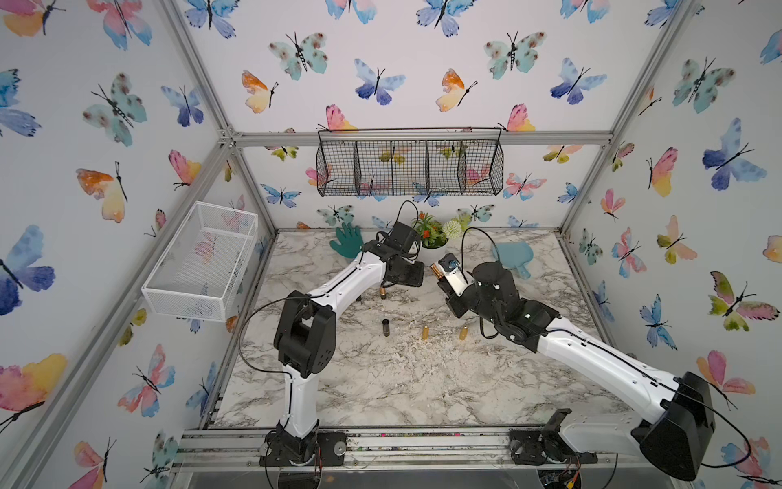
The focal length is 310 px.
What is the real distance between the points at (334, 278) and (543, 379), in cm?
67.0
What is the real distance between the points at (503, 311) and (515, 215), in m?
0.769
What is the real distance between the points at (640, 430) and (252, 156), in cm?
119.6
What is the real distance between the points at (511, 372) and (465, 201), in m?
0.632
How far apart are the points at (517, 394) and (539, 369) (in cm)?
10.0
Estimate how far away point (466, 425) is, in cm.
80.3
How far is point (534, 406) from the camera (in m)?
0.822
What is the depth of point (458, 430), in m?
0.790
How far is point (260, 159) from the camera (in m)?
1.031
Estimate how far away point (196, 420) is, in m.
0.838
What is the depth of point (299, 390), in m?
0.568
